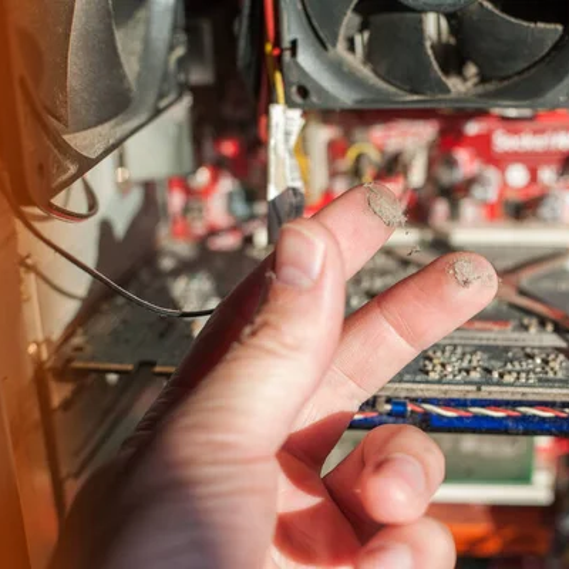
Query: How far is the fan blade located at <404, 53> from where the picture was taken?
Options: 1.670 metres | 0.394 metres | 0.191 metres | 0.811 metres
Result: 0.394 metres
